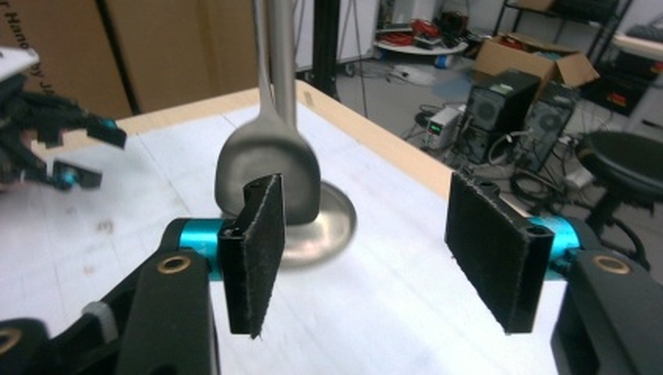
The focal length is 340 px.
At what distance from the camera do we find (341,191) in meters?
0.416

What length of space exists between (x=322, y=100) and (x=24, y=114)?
1.400 ft

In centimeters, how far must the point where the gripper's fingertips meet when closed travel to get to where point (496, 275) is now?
4.7

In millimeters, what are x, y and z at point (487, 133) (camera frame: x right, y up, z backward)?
(722, 248, -1568)

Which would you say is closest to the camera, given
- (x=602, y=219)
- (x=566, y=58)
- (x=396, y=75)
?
(x=602, y=219)

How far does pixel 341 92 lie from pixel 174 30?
3.603ft

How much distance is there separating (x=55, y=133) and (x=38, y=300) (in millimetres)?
178

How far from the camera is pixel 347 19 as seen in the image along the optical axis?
91.59 inches

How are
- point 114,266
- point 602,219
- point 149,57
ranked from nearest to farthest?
point 114,266 < point 602,219 < point 149,57

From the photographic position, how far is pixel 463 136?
166.4 cm

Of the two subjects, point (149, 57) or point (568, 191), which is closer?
point (568, 191)

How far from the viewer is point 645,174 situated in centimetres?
84.7

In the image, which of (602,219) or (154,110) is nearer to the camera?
(602,219)

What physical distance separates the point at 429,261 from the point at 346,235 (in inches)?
3.45

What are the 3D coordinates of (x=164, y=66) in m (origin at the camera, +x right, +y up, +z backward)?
(-0.829, 0.603, -1.689)

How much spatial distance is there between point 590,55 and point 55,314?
3.068 metres

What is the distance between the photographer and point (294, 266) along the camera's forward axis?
0.324 m

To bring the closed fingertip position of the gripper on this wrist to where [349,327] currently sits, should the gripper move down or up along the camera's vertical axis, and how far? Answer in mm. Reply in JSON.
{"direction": "down", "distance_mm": 110}

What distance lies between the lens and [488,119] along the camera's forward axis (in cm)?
153.8

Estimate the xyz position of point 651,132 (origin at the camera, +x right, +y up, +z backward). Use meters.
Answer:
(1.600, 0.275, -1.688)

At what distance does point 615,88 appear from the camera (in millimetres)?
2241

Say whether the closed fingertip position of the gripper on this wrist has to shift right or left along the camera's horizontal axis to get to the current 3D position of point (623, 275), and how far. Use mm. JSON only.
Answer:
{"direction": "right", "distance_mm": 43}

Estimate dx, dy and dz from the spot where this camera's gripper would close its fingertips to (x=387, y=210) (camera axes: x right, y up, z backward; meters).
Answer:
(0.057, -0.020, -0.286)

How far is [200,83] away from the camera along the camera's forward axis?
1.859 meters

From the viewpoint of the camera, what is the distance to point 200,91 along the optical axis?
1.884m

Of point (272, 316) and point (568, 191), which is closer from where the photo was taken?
point (272, 316)

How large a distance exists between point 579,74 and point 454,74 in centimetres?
84.8
